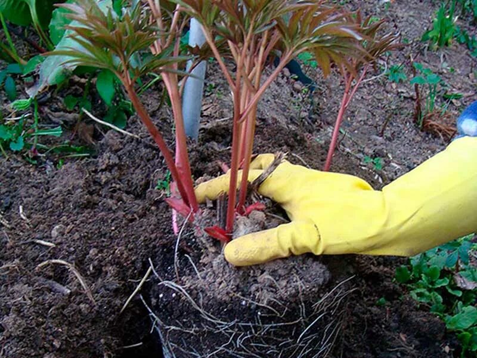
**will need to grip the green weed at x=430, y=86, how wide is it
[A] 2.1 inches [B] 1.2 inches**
A

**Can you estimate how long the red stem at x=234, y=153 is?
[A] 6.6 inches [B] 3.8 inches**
A

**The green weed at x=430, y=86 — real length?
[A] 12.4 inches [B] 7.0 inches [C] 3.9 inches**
C

